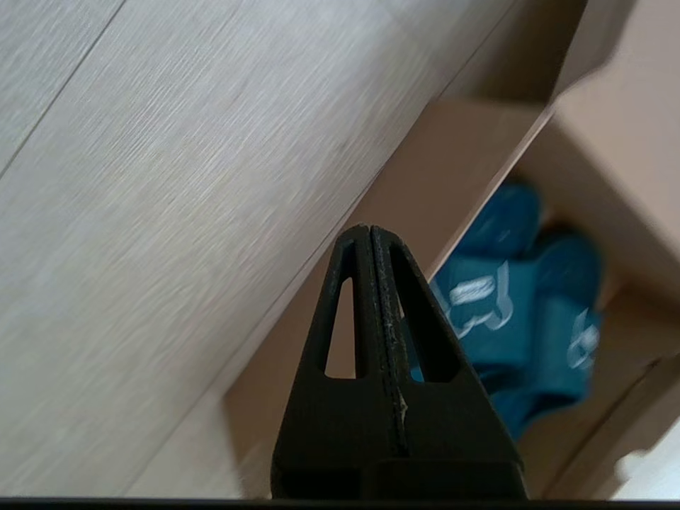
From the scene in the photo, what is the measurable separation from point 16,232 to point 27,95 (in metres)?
0.094

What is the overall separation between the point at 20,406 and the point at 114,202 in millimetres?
174

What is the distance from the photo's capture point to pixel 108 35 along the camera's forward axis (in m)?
0.296

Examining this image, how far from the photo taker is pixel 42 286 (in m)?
0.331

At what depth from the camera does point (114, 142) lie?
0.316 metres

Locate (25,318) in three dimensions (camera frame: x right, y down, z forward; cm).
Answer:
(-23.3, 4.7, 33.1)

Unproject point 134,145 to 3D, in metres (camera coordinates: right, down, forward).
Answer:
(-0.145, -0.077, 0.320)

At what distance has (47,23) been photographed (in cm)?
28.3

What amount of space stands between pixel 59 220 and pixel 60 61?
0.107 metres

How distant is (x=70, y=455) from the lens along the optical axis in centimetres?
36.4

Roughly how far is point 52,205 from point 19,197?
0.020 m

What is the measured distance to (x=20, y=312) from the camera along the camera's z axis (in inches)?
12.98

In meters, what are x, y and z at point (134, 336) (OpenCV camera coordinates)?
(-0.162, 0.064, 0.357)

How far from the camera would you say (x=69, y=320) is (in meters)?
0.340

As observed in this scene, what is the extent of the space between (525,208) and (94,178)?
307 mm

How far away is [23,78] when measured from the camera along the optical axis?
288 mm

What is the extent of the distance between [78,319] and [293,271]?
16.7 centimetres

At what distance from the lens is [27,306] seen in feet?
1.085
